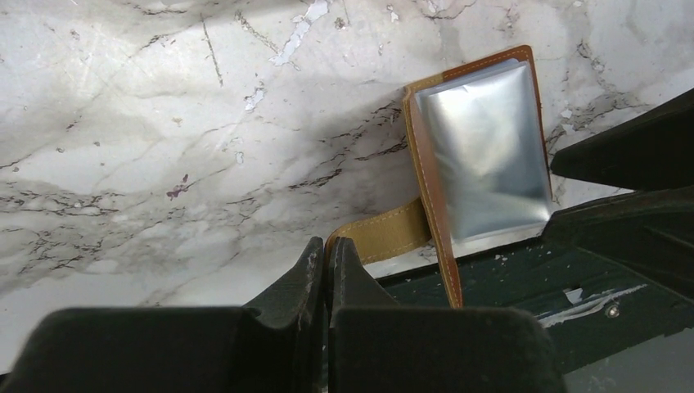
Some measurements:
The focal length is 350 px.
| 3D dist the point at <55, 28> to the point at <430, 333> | 0.193 m |
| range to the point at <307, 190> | 0.195 m |
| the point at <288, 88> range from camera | 0.180 m |
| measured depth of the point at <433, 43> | 0.198 m |
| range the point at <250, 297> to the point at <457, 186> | 0.133 m |
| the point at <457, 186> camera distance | 0.204 m |
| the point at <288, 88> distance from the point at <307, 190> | 0.054 m |
